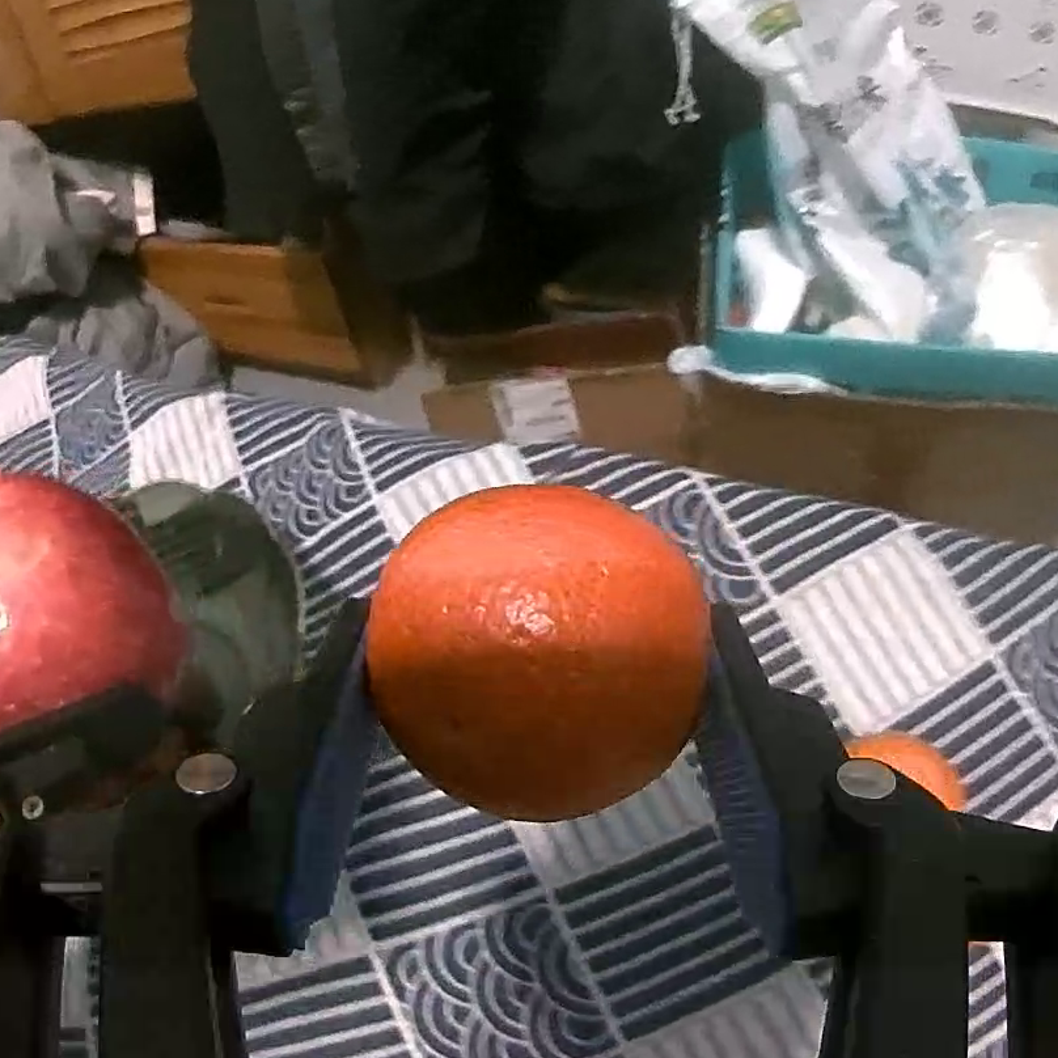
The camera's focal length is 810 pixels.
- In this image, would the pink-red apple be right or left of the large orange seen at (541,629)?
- left
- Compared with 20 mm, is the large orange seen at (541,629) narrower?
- no
